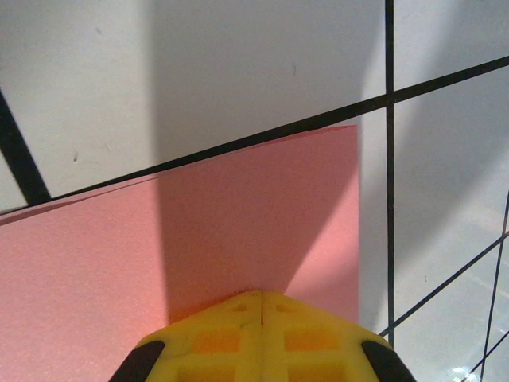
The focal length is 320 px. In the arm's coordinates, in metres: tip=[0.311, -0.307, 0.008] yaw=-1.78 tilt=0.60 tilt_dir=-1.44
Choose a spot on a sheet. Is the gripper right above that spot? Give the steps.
Sheet: at (238, 215)
Spot straight below the gripper: (256, 306)
Gap right in the image ≈ -0.008 m
Gap up in the image ≈ 0.031 m
Image right, in the arm's axes = (cos(yaw), sin(yaw)) = (cos(-1.78), sin(-1.78)) = (-0.208, -0.978)
Image up, in the arm's axes = (-sin(yaw), cos(yaw)) = (0.978, -0.208)
Move = gap right × image right + gap up × image up = -0.008 × (-0.208, -0.978) + 0.031 × (0.978, -0.208) = (0.032, 0.001) m
Target = tip + move = (0.311, -0.307) + (0.032, 0.001) = (0.343, -0.306) m
Length of the move = √(0.032² + 0.001²) = 0.032 m
Lined up (within 0.02 m)? 0.032 ≥ 0.02, so no
